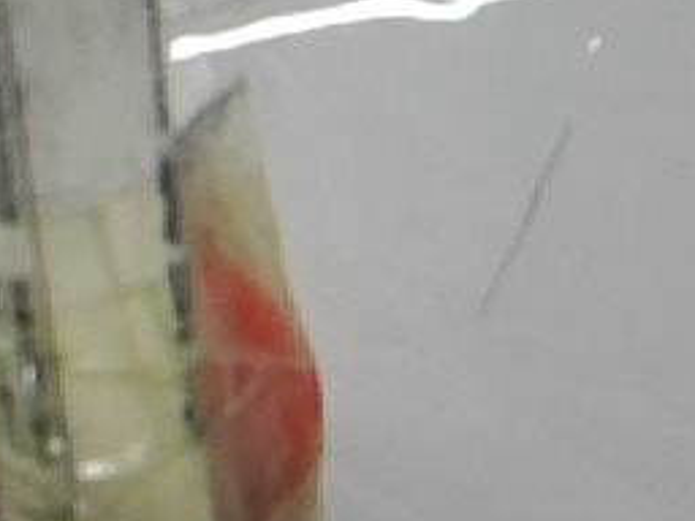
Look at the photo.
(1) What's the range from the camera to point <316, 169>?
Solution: Roughly 4.3 in from the viewpoint.
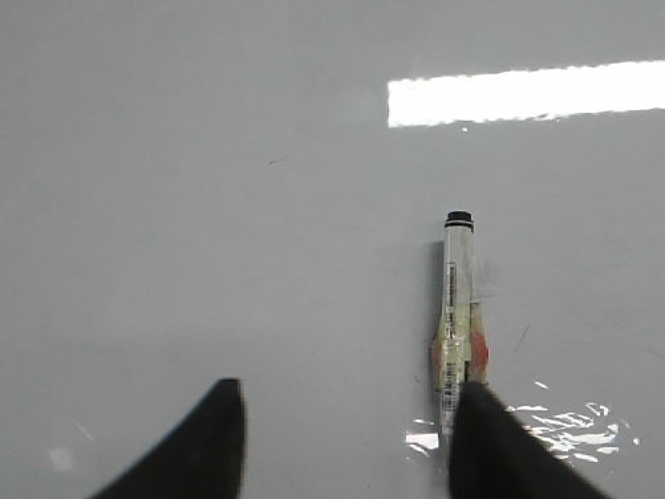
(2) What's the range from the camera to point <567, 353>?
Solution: Roughly 14.0 in from the viewpoint.
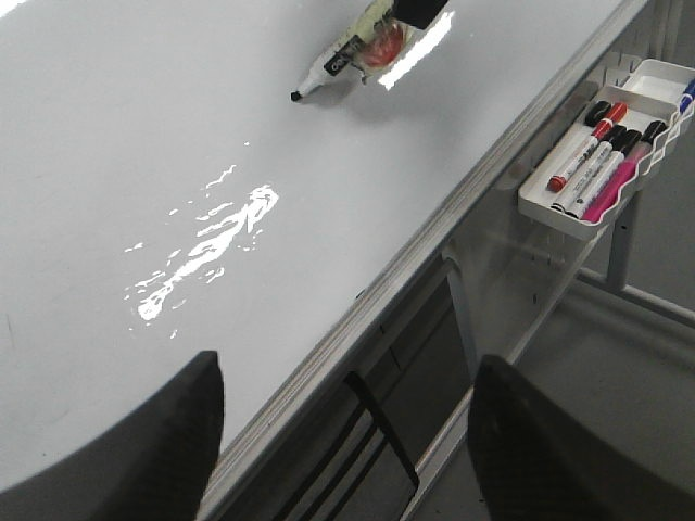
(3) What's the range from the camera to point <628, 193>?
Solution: Roughly 21.1 in from the viewpoint.
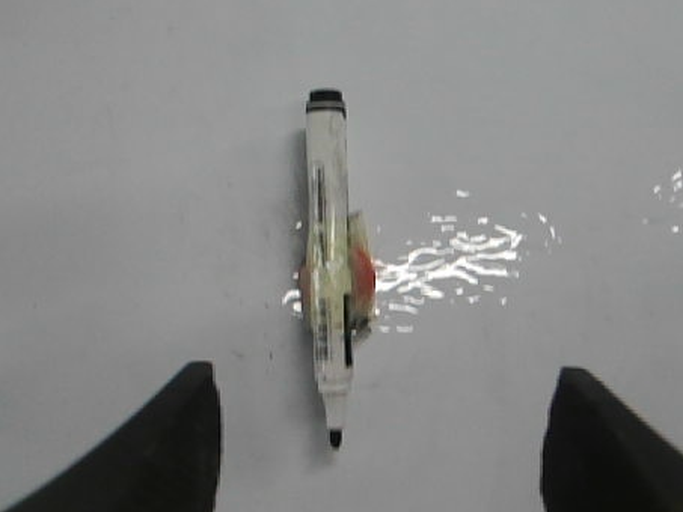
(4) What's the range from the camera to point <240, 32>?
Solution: Roughly 11.3 in from the viewpoint.
